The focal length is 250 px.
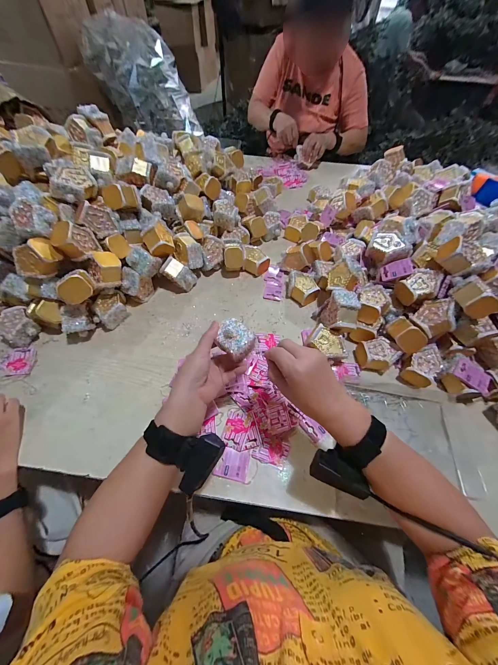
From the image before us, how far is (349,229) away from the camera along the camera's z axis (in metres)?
0.710

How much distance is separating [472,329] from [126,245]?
0.743 meters

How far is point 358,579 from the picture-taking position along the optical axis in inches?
10.30

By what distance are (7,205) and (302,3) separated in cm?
103.4

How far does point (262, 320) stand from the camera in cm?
59.1

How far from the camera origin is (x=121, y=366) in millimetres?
519

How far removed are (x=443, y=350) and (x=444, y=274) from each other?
0.538ft

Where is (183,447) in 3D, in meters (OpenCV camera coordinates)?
(-0.084, 0.146, 0.313)

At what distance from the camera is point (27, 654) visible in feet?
0.614

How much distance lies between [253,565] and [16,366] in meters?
0.561

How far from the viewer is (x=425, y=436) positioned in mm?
453

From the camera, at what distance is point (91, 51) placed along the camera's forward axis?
135.9 centimetres

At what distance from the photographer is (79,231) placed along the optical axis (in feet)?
1.604

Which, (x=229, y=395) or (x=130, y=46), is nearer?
(x=229, y=395)

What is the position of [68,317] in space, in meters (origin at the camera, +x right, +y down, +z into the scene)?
(-0.370, -0.030, 0.505)

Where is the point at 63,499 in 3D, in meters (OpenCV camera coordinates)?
(-0.401, 0.360, 0.530)

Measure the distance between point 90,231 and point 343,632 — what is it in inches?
27.21

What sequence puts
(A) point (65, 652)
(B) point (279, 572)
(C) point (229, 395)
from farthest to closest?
(C) point (229, 395), (B) point (279, 572), (A) point (65, 652)

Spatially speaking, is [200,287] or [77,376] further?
[200,287]

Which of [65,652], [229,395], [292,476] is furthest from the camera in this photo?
[229,395]

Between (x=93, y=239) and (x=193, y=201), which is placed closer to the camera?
(x=93, y=239)

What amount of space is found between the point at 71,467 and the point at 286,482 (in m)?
0.363

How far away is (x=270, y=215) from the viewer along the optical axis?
0.731m
